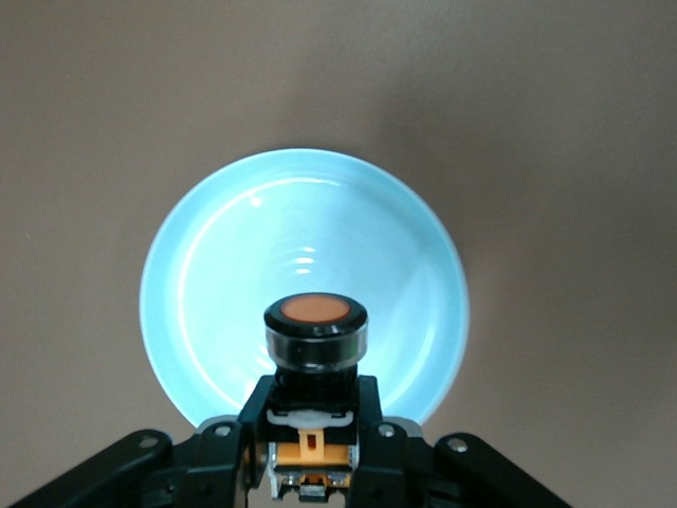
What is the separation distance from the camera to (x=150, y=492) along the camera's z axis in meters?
0.104

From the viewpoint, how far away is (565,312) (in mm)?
249

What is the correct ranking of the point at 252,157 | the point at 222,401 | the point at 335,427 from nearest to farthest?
1. the point at 335,427
2. the point at 252,157
3. the point at 222,401

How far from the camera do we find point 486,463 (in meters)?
0.102

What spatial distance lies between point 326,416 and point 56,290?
0.704 feet

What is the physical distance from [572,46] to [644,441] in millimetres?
245

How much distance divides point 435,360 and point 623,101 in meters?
0.186

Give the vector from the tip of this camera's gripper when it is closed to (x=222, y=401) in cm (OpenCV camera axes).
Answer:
(-6.2, 2.4, 8.3)

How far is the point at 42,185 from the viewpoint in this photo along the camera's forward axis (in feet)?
0.810

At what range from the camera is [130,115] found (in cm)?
24.1

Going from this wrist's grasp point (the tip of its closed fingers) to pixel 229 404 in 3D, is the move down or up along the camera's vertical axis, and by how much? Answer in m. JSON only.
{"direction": "down", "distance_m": 0.026}

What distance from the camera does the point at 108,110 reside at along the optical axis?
0.241 metres

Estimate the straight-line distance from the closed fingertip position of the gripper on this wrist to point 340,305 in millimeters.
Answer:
48

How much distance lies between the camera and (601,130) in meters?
0.237

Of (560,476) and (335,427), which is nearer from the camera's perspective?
(335,427)

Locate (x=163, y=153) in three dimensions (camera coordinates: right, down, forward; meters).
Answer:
(-0.107, -0.062, 0.244)

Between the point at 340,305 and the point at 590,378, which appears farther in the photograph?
the point at 590,378

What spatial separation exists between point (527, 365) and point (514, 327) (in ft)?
0.085

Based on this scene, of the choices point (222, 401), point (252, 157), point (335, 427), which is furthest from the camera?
point (222, 401)

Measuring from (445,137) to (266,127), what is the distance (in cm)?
10.6

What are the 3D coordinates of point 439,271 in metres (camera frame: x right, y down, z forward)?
(0.056, 0.007, 0.236)

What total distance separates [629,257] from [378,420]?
0.207m

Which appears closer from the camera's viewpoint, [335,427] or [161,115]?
[335,427]

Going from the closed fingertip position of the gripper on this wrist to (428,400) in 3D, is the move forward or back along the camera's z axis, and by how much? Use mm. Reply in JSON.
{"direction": "forward", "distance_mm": 76}

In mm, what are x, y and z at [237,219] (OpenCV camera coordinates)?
(-61, -23, 238)

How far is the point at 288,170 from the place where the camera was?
231 millimetres

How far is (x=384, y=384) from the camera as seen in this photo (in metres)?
0.249
